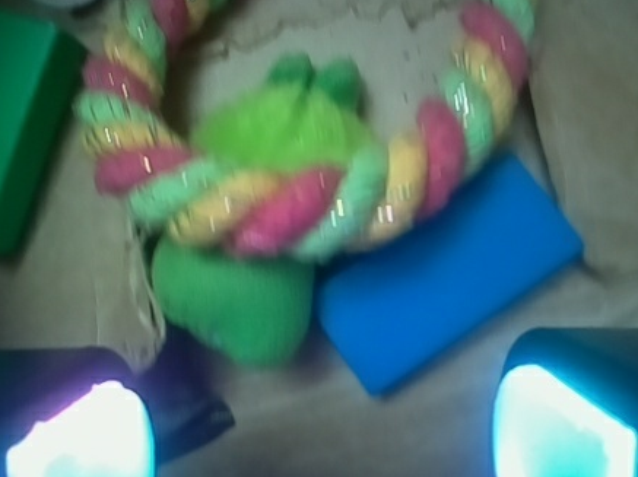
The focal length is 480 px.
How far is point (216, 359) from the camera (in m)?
0.127
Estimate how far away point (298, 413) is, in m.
0.124
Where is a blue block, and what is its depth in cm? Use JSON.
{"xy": [448, 274], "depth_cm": 11.2}
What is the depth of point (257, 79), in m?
0.136
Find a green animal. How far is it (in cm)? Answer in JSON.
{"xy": [281, 132], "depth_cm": 10.6}
